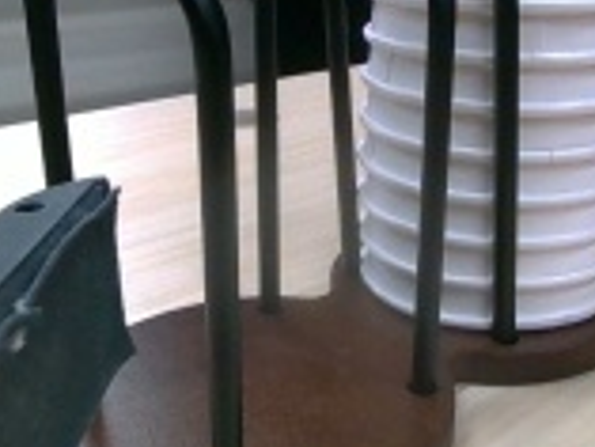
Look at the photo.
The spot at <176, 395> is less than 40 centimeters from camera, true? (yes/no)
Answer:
yes
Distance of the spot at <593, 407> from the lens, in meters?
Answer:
roughly 0.233 meters
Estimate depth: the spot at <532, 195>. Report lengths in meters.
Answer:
roughly 0.233 meters
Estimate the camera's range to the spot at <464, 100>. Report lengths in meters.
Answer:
roughly 0.226 meters
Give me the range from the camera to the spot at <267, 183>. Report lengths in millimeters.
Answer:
roughly 255 millimeters
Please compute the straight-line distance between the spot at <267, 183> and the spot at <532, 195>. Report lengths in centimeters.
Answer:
roughly 8.0 centimeters
